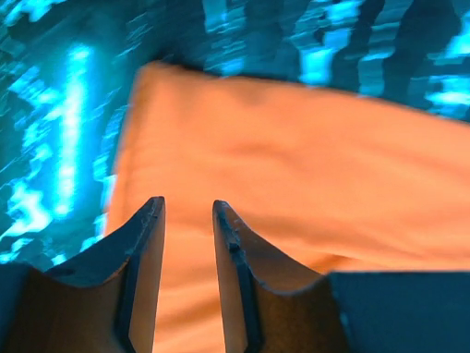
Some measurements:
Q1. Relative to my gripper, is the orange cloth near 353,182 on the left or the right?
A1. right

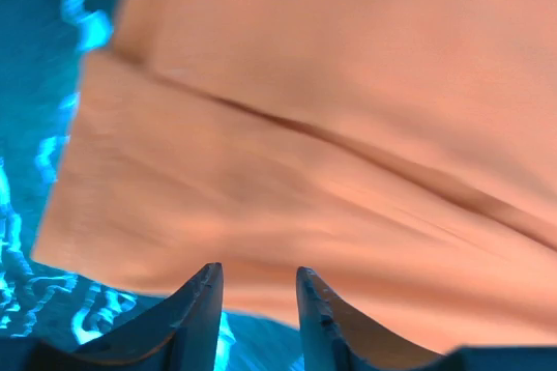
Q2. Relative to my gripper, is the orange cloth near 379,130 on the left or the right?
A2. right

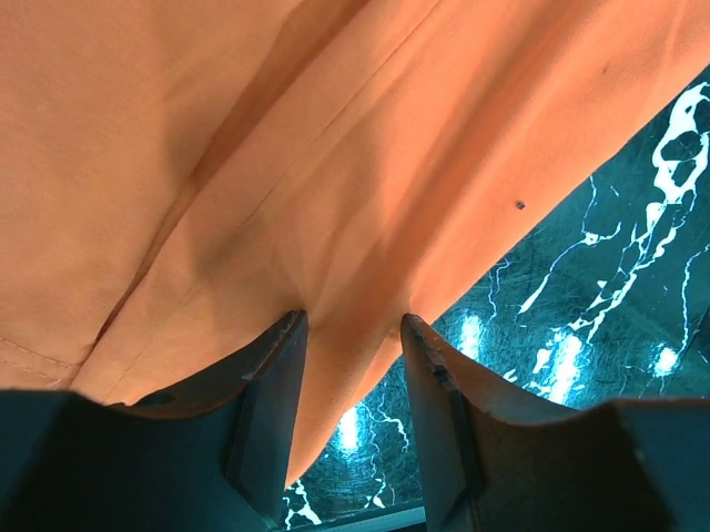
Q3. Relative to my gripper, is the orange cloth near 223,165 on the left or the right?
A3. left

